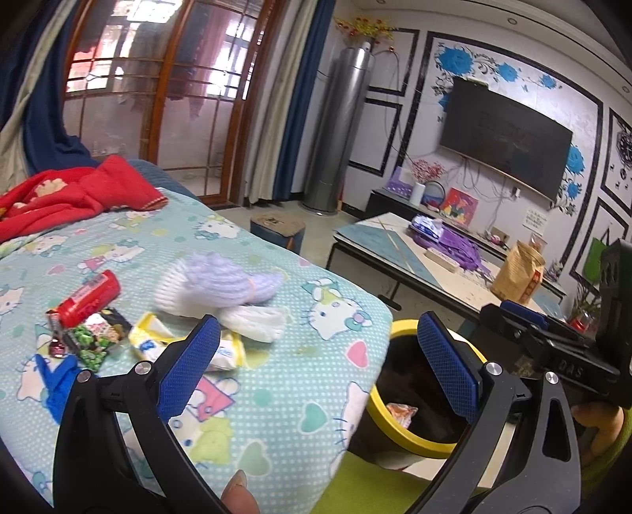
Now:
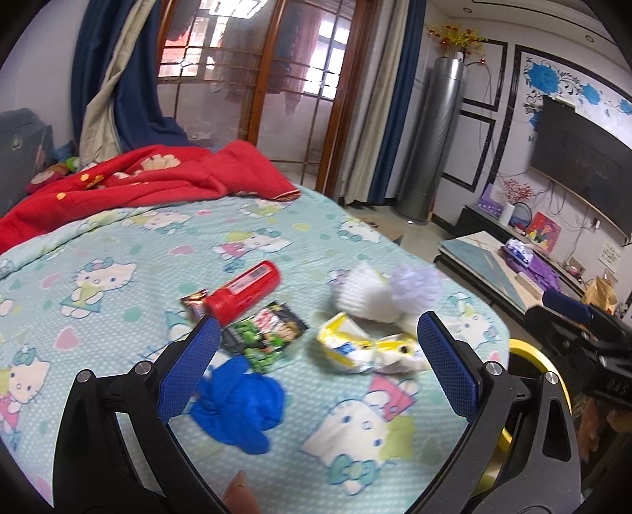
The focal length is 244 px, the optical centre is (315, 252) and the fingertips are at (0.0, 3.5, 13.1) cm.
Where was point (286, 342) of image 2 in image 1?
[110, 343]
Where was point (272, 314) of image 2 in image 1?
[102, 319]
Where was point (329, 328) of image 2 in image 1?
[141, 328]
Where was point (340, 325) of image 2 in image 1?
[148, 323]
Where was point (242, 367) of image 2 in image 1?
[69, 364]
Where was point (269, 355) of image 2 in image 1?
[97, 355]
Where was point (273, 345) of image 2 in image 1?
[101, 346]
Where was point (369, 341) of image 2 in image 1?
[172, 338]
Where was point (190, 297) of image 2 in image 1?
[52, 311]
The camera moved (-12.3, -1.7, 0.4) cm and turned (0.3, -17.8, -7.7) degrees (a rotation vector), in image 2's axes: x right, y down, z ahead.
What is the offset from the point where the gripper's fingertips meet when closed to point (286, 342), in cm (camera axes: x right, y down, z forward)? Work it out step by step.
Same point in image 1: (110, 343)
Lens distortion: too large to triangulate
Depth by eye ≈ 20.9 cm
Right of the camera ≈ -2.7 cm
Down from the camera ≈ 8.2 cm
From the fingertips = (right, down, depth) − fingertips = (-2.7, 8.2, 20.9) − (0.0, 3.5, 13.1) = (-2.7, 4.7, 7.8) cm
Between the fingers? no
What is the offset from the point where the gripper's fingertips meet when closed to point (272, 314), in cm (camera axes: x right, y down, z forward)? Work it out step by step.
Same point in image 1: (102, 319)
Lens distortion: too large to triangulate
Depth by eye ≈ 22.7 cm
Right of the camera ≈ -4.2 cm
Down from the camera ≈ 6.0 cm
From the fingertips = (right, down, depth) − fingertips = (-4.2, 6.0, 22.7) − (0.0, 3.5, 13.1) = (-4.2, 2.5, 9.6) cm
Between the fingers? no
